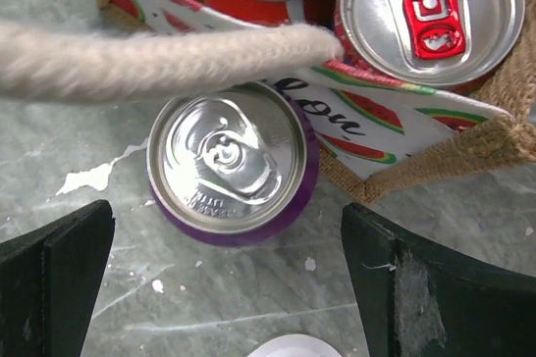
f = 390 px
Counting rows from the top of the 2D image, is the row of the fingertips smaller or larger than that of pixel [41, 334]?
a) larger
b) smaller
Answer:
b) smaller
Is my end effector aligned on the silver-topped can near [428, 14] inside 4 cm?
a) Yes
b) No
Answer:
b) No
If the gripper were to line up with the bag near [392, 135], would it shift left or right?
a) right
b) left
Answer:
a) right
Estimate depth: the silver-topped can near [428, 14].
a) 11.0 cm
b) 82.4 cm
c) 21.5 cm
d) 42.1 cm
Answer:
a) 11.0 cm
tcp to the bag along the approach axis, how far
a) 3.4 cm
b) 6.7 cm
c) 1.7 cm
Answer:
c) 1.7 cm
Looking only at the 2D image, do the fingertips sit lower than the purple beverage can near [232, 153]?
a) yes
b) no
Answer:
a) yes
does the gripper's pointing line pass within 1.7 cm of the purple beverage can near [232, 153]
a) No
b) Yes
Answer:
a) No
